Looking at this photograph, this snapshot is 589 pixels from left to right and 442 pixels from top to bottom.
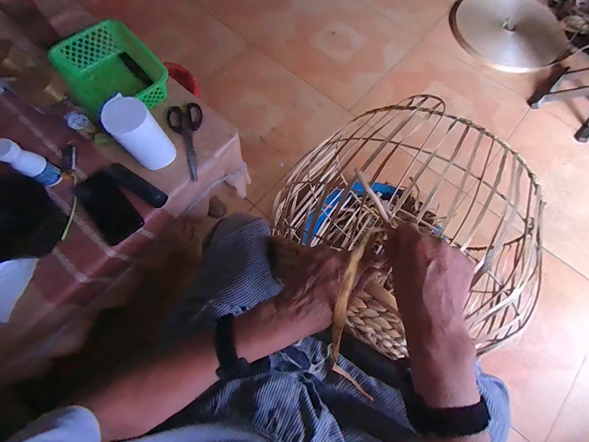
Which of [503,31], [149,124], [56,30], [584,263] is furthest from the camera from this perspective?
[503,31]

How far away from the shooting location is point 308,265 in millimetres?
341

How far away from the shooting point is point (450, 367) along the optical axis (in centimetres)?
25.2

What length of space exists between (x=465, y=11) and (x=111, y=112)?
1.690m

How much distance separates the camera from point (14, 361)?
0.499 metres

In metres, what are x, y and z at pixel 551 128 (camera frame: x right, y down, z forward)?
(1.101, -0.398, 1.131)

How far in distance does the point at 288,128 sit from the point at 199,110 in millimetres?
588

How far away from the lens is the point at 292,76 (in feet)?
3.775

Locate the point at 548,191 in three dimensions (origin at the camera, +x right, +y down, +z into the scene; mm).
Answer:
(994, -116, 1034)

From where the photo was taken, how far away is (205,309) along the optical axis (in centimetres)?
43.9

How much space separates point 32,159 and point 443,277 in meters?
0.721

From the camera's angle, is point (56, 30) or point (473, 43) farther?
point (473, 43)

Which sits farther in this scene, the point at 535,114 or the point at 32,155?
the point at 535,114

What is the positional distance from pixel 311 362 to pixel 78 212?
553 mm

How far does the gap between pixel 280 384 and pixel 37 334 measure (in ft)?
1.552

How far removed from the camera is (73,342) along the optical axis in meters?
0.598

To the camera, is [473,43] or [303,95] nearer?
[303,95]

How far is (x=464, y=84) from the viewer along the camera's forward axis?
1147mm

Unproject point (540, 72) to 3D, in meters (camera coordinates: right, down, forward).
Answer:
(1.118, -0.672, 1.198)

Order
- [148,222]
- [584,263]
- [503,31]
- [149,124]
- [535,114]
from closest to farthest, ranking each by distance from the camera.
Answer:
[149,124], [148,222], [584,263], [535,114], [503,31]

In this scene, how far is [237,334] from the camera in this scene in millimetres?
320

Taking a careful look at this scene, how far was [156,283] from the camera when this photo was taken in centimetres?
73.3

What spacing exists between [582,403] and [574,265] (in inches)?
18.35
